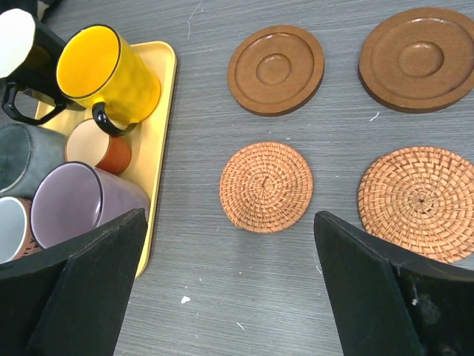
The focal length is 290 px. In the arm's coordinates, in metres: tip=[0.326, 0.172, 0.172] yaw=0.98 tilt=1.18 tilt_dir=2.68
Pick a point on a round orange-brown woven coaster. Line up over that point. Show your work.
Round orange-brown woven coaster: pixel (265, 188)
Where the gripper would land: (278, 240)
Offset right in the image ≈ -0.008 m
Offset up in the image ≈ 0.052 m
Image right, in the arm's axes = (cos(yaw), sin(yaw)) = (cos(0.98), sin(0.98)) = (0.557, 0.830)
Image up, in the arm's axes = (-sin(yaw), cos(yaw)) = (-0.830, 0.557)
Move = offset right × image right + offset up × image up = -0.008 × (0.557, 0.830) + 0.052 × (-0.830, 0.557) = (-0.048, 0.022) m
Goal = tip + move = (0.326, 0.172) + (-0.048, 0.022) = (0.278, 0.194) m
Length of the move = √((-0.048)² + 0.022²) = 0.053 m
Already lined up (within 0.02 m)? 0.053 ≥ 0.02, so no
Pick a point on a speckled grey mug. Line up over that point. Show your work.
Speckled grey mug: pixel (32, 150)
Where the gripper would land: (278, 240)
Offset right in the image ≈ -0.240 m
Offset up in the image ≈ 0.092 m
Image right, in the arm's axes = (cos(yaw), sin(yaw)) = (cos(0.98), sin(0.98)) = (0.557, 0.830)
Image up, in the arm's axes = (-sin(yaw), cos(yaw)) = (-0.830, 0.557)
Move = offset right × image right + offset up × image up = -0.240 × (0.557, 0.830) + 0.092 × (-0.830, 0.557) = (-0.210, -0.148) m
Goal = tip + move = (0.326, 0.172) + (-0.210, -0.148) = (0.116, 0.024) m
Length of the move = √((-0.210)² + (-0.148)²) = 0.257 m
Already lined up (within 0.02 m)? 0.257 ≥ 0.02, so no
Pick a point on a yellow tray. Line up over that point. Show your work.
Yellow tray: pixel (147, 139)
Where the gripper would land: (278, 240)
Offset right in the image ≈ -0.157 m
Offset up in the image ≈ 0.128 m
Image right, in the arm's axes = (cos(yaw), sin(yaw)) = (cos(0.98), sin(0.98)) = (0.557, 0.830)
Image up, in the arm's axes = (-sin(yaw), cos(yaw)) = (-0.830, 0.557)
Move = offset right × image right + offset up × image up = -0.157 × (0.557, 0.830) + 0.128 × (-0.830, 0.557) = (-0.194, -0.059) m
Goal = tip + move = (0.326, 0.172) + (-0.194, -0.059) = (0.132, 0.113) m
Length of the move = √((-0.194)² + (-0.059)²) = 0.203 m
Already lined up (within 0.02 m)? 0.203 ≥ 0.02, so no
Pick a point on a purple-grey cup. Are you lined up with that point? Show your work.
Purple-grey cup: pixel (79, 196)
Where the gripper would land: (278, 240)
Offset right in the image ≈ -0.211 m
Offset up in the image ≈ 0.050 m
Image right, in the arm's axes = (cos(yaw), sin(yaw)) = (cos(0.98), sin(0.98)) = (0.557, 0.830)
Image up, in the arm's axes = (-sin(yaw), cos(yaw)) = (-0.830, 0.557)
Move = offset right × image right + offset up × image up = -0.211 × (0.557, 0.830) + 0.050 × (-0.830, 0.557) = (-0.159, -0.147) m
Goal = tip + move = (0.326, 0.172) + (-0.159, -0.147) = (0.167, 0.025) m
Length of the move = √((-0.159)² + (-0.147)²) = 0.217 m
Lined up (within 0.02 m)? 0.217 ≥ 0.02, so no
